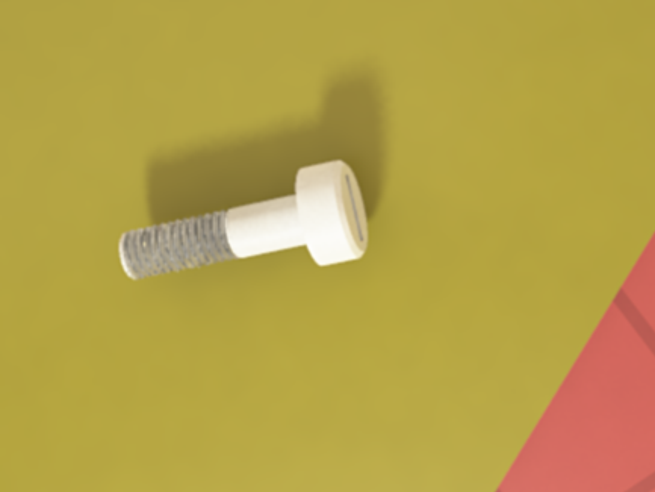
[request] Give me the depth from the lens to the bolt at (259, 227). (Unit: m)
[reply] 0.218
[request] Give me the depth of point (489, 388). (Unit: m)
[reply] 0.227
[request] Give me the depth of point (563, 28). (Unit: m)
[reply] 0.214
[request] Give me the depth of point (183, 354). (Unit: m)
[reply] 0.241
